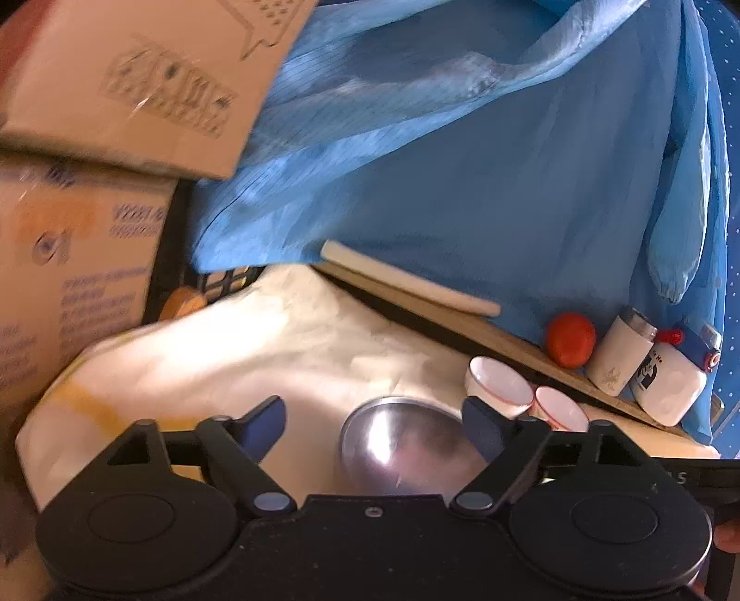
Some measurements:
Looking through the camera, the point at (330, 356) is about 33.9 cm away.
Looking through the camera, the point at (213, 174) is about 18.7 cm away.
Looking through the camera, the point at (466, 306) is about 40.8 cm away.
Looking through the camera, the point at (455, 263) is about 42.9 cm away.
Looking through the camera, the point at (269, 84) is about 18.3 cm away.
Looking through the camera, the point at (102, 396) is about 15.0 cm away.
